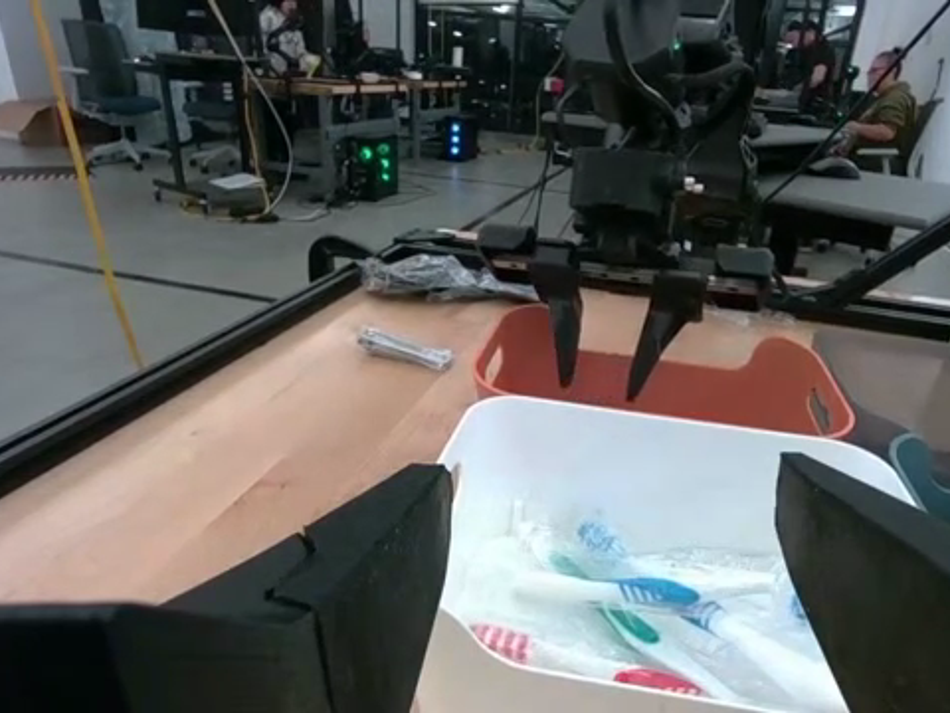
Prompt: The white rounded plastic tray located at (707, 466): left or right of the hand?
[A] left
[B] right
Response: B

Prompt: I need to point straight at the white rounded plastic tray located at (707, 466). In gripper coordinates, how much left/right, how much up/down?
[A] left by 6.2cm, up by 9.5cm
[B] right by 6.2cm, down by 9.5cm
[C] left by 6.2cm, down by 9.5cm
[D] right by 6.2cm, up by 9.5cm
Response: B

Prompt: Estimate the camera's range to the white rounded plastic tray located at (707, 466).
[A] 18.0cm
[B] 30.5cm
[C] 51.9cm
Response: B

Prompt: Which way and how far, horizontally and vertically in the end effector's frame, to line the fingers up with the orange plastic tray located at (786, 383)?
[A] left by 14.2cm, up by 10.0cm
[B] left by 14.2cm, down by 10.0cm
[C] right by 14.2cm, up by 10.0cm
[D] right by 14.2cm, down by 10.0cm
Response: D

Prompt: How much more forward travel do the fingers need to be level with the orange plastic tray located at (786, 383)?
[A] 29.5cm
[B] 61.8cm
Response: A

